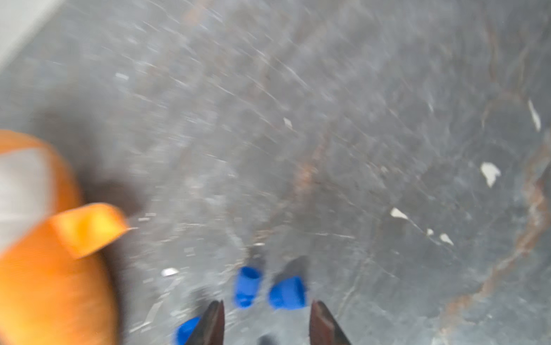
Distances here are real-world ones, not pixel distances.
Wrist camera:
range the spot at 479,162 to the spot at 247,255: 14.2 cm
camera-to-spot at 479,162 distance: 12.7 cm
the spot at 285,328 depth: 14.4 cm
the spot at 202,19 depth (from camera): 20.2 cm
depth reading for the spot at 499,333: 11.5 cm
the spot at 247,255-to-spot at 162,211 depth gap: 2.6 cm
